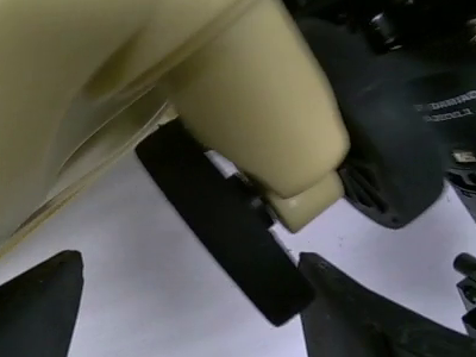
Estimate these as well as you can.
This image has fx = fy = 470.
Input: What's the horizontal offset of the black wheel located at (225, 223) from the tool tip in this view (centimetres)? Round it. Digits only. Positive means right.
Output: 1
